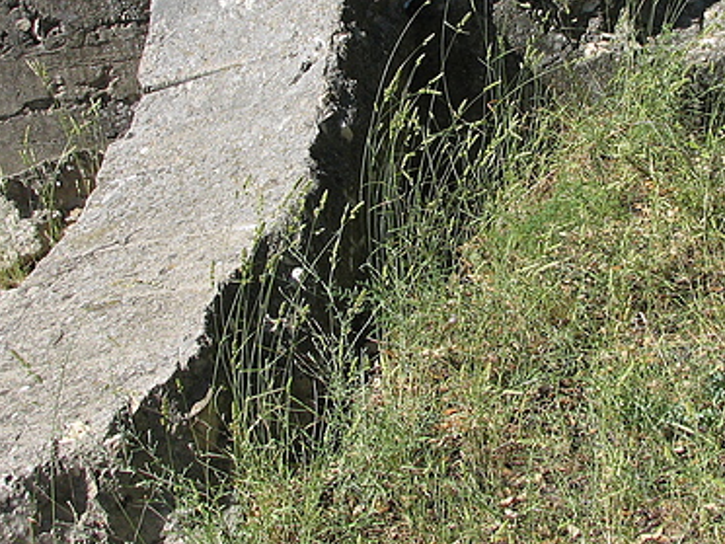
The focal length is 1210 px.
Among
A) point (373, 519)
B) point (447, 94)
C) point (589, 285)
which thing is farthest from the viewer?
point (447, 94)

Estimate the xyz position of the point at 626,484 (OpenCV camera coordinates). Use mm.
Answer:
(612, 489, 2820)

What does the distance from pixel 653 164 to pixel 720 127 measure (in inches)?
16.7

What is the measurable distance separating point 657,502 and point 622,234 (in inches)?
38.6

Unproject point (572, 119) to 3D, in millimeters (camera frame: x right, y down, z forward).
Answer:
(693, -502, 3940)

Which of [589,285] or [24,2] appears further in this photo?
[24,2]

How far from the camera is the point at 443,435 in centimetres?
307

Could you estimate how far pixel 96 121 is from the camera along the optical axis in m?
4.54

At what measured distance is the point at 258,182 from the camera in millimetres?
3306

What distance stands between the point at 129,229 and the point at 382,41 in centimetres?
103

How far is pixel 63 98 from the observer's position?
14.7ft

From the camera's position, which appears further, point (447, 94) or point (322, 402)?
point (447, 94)

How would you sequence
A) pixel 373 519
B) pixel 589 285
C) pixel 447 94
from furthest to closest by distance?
1. pixel 447 94
2. pixel 589 285
3. pixel 373 519

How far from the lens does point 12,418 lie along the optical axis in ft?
9.22

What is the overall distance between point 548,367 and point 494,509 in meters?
0.50

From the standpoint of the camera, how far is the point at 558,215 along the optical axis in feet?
11.8

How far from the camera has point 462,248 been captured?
3.57 metres

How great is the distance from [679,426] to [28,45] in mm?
2748

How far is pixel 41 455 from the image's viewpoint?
8.85ft

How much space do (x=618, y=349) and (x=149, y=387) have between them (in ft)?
4.11

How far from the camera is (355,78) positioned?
360cm

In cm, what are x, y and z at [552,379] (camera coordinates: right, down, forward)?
(50, 28, 320)
